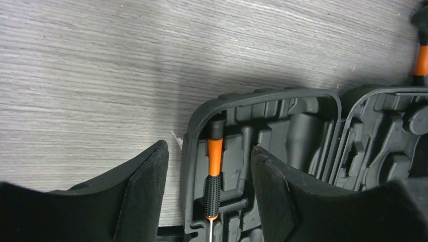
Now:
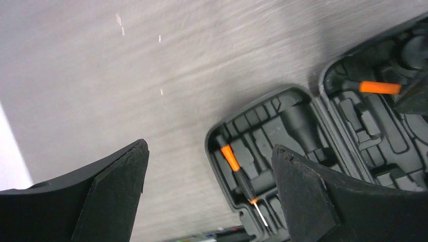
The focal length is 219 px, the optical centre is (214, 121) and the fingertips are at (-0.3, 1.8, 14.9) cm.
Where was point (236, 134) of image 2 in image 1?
[232, 123]
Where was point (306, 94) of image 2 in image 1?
[334, 111]
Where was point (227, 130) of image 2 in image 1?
[226, 114]
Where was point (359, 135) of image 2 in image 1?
[340, 170]
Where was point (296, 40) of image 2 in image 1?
[349, 36]
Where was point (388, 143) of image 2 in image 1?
[351, 184]
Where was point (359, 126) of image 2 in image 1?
[343, 162]
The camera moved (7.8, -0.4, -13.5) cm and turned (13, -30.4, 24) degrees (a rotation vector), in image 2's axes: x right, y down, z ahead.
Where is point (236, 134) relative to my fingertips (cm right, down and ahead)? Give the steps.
In image 1: (232, 123)
Lens distortion: small
Corrected for the turn = (232, 123) rotated by (-13, 30.4, -24) degrees = (378, 141)
Parallax in x = 378 - 236 = 142 px
Pixels from centre = 378 - 214 = 164 px
Depth = (focal length * move right - pixels from centre * move ahead) / parallax = (219 * 7.8 - 164 * (-13.5)) / 142 = (1708.2 - (-2214)) / 142 = 3922.2 / 142 = 27.6 cm
Right of the camera = (x - centre x) * depth / focal length = (236 - 214) * 27.6 / 219 = 2.8 cm
Down from the camera = (y - centre y) * depth / focal length = (134 - 121) * 27.6 / 219 = 1.6 cm
From the fingertips = (right, down, depth) - fingertips = (2.8, 1.6, 27.6) - (-0.3, 1.8, 14.9) = (3.1, -0.2, 12.7) cm
Between the fingers? no
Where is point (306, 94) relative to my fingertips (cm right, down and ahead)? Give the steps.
In image 1: (334, 111)
Lens distortion: small
Corrected for the turn = (334, 111) rotated by (-13, 30.4, -24) degrees = (552, 56)
Parallax in x = 552 - 306 = 246 px
Pixels from centre = 552 - 214 = 338 px
Depth = (focal length * move right - pixels from centre * move ahead) / parallax = (219 * 7.8 - 338 * (-13.5)) / 246 = (1708.2 - (-4563)) / 246 = 6271.2 / 246 = 25.5 cm
Right of the camera ≈ 10.9 cm
Down from the camera ≈ -3.2 cm
From the fingertips = (right, down, depth) - fingertips = (10.9, -3.2, 25.5) - (-0.3, 1.8, 14.9) = (11.2, -5.0, 10.6) cm
Between the fingers? no
